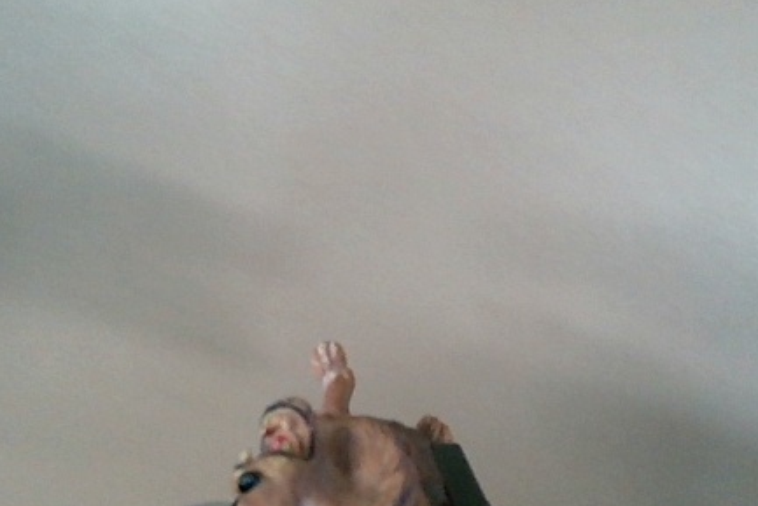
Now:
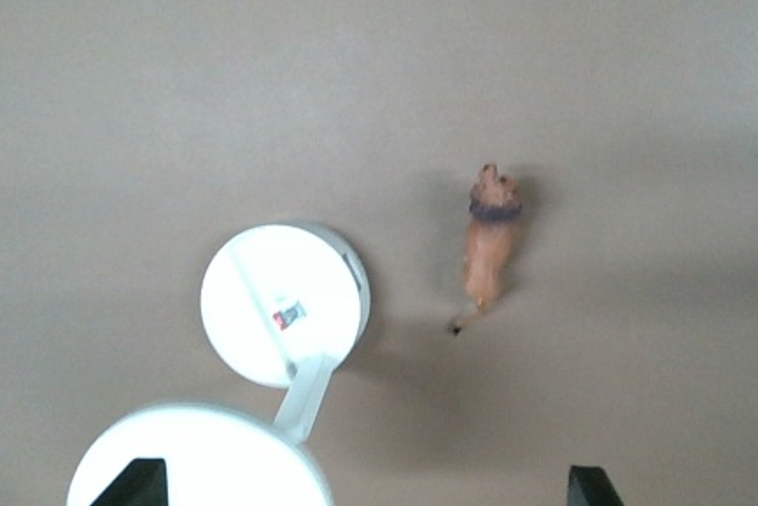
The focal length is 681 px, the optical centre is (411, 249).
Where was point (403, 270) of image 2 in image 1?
out of view
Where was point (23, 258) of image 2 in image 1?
out of view
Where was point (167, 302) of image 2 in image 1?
out of view
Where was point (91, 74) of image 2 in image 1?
out of view
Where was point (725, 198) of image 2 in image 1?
[250, 90]
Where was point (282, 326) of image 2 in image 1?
out of view
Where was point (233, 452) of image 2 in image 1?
out of view
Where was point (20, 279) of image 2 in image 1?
out of view
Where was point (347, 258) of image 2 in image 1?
out of view
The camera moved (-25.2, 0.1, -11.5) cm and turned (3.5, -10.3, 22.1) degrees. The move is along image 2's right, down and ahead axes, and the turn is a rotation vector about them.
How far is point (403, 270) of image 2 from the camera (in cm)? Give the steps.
Match in image 1: out of view, so can't triangulate
Depth by eye ≈ 49.8 cm
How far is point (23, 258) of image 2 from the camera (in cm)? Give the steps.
Match in image 1: out of view, so can't triangulate
Depth by eye ≈ 53.8 cm
